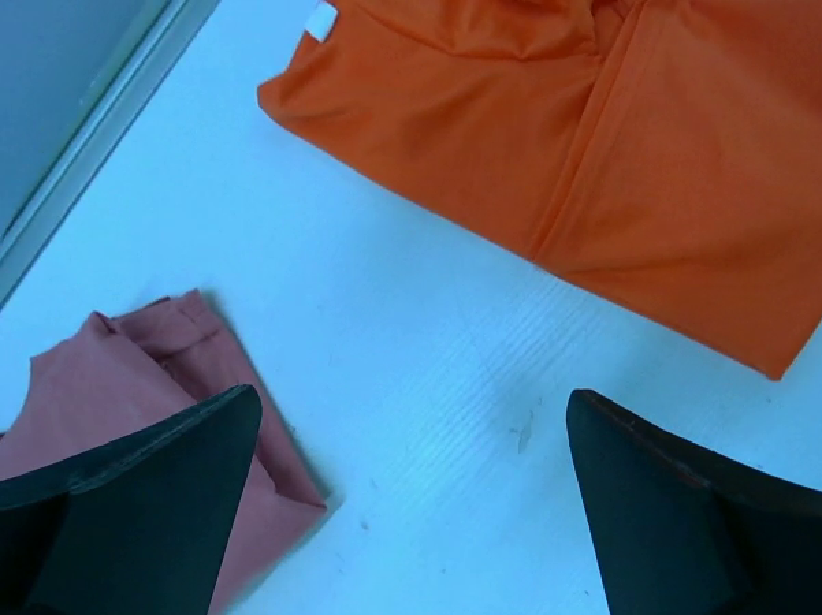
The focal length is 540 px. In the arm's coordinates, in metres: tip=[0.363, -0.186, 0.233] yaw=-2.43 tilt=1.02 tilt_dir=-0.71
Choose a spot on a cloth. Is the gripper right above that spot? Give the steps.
Cloth: at (670, 151)
Spot straight below the gripper: (502, 399)
Error right in the picture ≈ 0.106 m
Error up in the picture ≈ 0.146 m
Picture right, in the arm's axes = (cos(yaw), sin(yaw)) = (cos(-2.43), sin(-2.43)) = (-0.757, -0.653)
Picture up, in the arm's axes = (-sin(yaw), cos(yaw)) = (0.653, -0.757)
Move = error right × picture right + error up × picture up = 0.106 × (-0.757, -0.653) + 0.146 × (0.653, -0.757) = (0.015, -0.180) m
Target = tip + move = (0.363, -0.186) + (0.015, -0.180) = (0.378, -0.366) m
Length of the move = √(0.015² + (-0.180)²) = 0.181 m
Lined up (within 0.02 m)? 0.181 ≥ 0.02, so no
